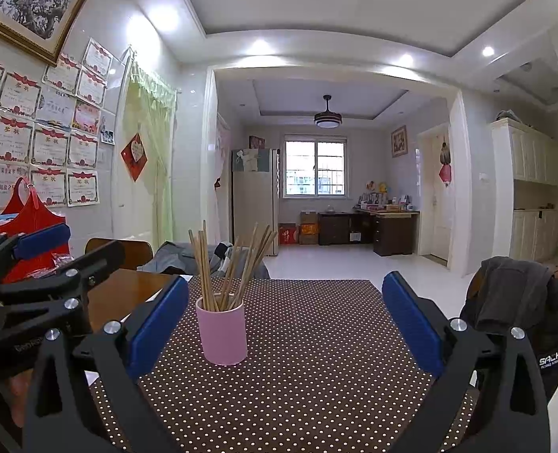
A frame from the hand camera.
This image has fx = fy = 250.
Operator: Could you figure out which of the point at x=172, y=222 and the point at x=370, y=3 is farther away? Answer in a sentence.
Robot: I think the point at x=172, y=222.
Operator: Distance of the point at x=342, y=74 from the lens in m? Tell me briefly.
Robot: Around 2.23 m.
Operator: Depth check: is the point at x=257, y=199 in front of the point at x=388, y=81 from the camera's point of view? Answer yes or no.
Robot: No
Operator: Can you see whether the point at x=427, y=33 or the point at x=176, y=81 is farther from the camera? Tell me briefly.
Robot: The point at x=176, y=81.
Operator: Please estimate how far the point at x=342, y=74 lies from the point at x=176, y=81. Give it in m. Tell me briefly.
Robot: About 1.78 m apart.
